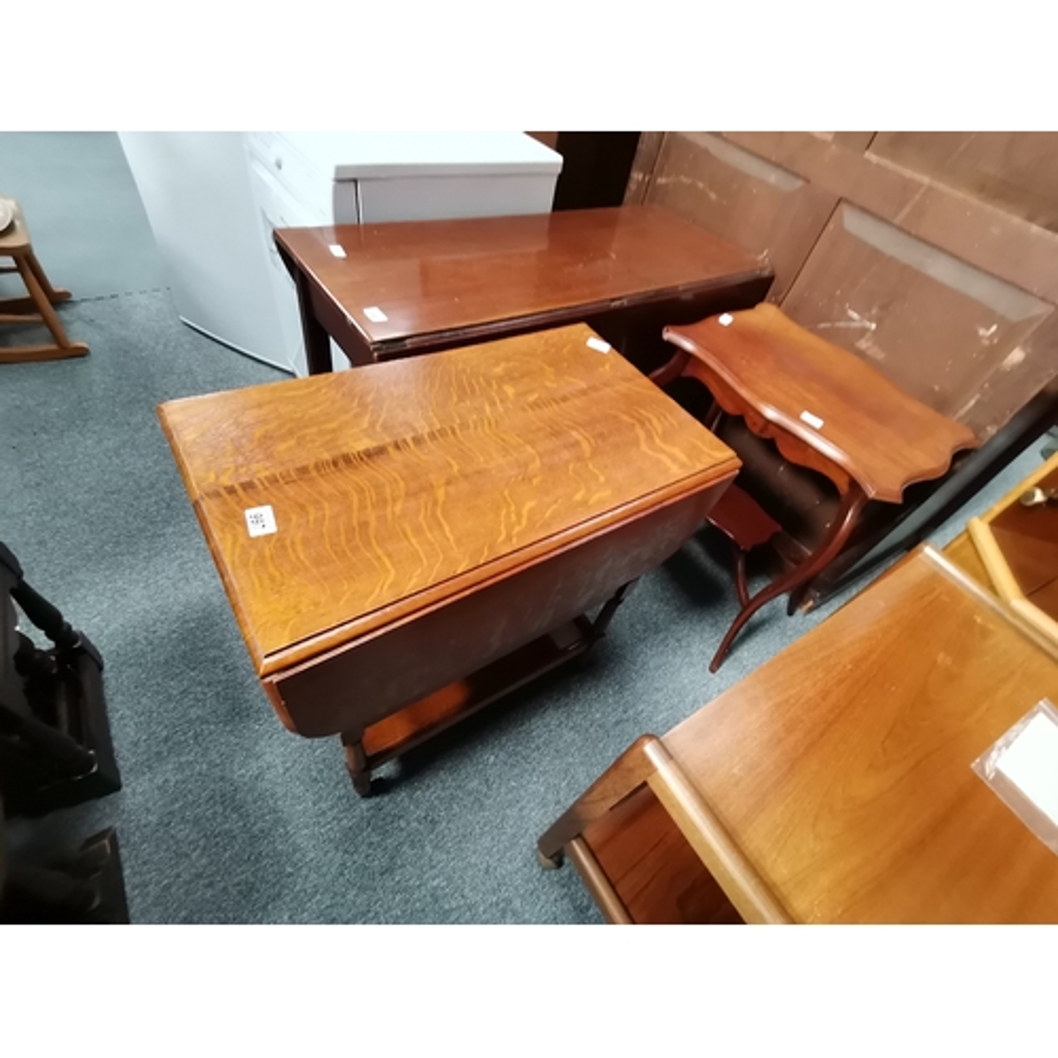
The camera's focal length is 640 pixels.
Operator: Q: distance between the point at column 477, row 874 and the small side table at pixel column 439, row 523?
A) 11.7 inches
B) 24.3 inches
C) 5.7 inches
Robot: B
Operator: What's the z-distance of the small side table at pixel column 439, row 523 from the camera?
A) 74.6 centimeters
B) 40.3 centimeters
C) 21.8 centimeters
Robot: A
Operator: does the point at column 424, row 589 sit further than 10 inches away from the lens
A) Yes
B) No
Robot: A
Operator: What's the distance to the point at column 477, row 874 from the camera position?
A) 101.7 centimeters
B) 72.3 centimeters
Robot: A
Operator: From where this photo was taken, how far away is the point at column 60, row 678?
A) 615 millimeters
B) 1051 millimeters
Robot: B
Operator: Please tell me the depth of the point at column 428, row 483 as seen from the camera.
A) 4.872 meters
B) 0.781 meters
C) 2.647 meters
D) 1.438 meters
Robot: B
